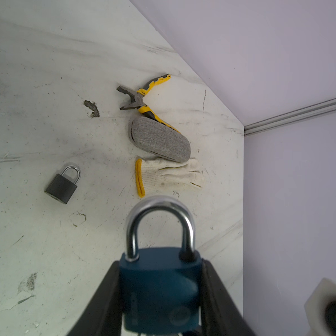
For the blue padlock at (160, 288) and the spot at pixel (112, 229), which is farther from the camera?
spot at pixel (112, 229)
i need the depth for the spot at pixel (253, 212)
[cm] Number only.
71.3
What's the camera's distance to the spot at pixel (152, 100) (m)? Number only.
0.423
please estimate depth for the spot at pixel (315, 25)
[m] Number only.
0.435
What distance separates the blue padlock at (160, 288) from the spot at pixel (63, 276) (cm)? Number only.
24.2
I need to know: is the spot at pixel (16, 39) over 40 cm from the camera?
no
